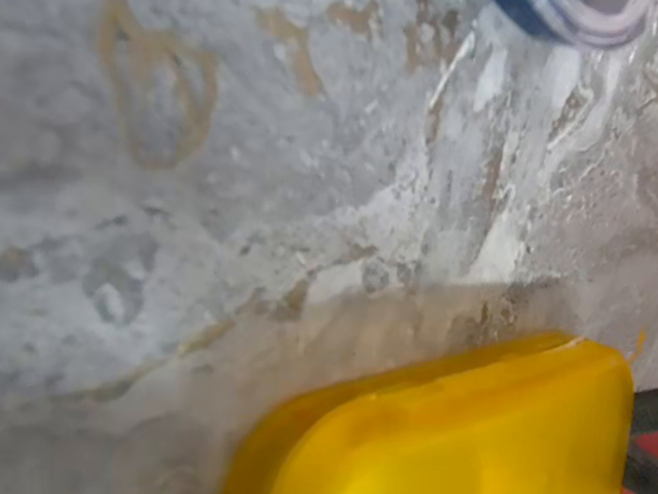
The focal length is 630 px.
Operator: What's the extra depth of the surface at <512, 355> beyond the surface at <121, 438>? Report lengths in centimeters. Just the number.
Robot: 3.6
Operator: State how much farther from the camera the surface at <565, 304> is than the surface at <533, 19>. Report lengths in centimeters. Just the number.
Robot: 5.2
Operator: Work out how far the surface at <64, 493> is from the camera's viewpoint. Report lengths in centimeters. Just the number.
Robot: 7.9
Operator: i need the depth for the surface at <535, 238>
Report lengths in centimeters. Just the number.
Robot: 13.1
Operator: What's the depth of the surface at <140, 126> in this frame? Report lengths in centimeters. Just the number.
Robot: 7.7
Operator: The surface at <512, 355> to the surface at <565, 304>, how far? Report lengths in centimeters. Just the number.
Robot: 3.6
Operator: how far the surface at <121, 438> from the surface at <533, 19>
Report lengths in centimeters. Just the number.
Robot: 7.8
